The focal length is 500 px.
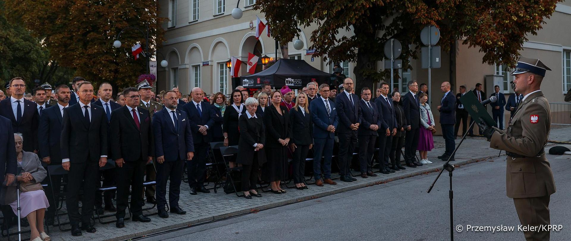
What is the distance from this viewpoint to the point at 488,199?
809 centimetres

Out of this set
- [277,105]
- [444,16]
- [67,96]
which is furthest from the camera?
[444,16]

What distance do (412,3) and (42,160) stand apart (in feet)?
36.3

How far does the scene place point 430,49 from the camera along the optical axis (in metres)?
13.1

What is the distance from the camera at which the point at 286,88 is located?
12188 millimetres

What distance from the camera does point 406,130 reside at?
1263 centimetres

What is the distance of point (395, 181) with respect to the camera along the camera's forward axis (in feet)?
35.1

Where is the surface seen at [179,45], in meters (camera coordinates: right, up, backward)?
(-7.11, 5.02, -33.56)

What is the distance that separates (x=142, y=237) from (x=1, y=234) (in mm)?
1984

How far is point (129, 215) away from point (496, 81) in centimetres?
1738

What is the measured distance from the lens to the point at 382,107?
11.7 meters

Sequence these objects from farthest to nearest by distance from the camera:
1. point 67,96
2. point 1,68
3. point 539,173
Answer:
1. point 1,68
2. point 67,96
3. point 539,173

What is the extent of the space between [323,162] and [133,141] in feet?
17.0

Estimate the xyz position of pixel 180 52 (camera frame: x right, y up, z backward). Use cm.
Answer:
(-705, 457, -3347)

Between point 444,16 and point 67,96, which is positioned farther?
point 444,16

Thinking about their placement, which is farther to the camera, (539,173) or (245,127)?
(245,127)

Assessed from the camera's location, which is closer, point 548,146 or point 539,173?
point 539,173

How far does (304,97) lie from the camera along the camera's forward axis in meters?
10.0

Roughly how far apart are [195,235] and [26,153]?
8.10 ft

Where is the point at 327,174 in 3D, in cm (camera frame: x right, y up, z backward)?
(88, -112, -1045)

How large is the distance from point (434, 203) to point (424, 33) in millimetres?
6473

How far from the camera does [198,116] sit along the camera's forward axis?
10172mm

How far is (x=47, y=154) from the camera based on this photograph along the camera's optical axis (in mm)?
7219
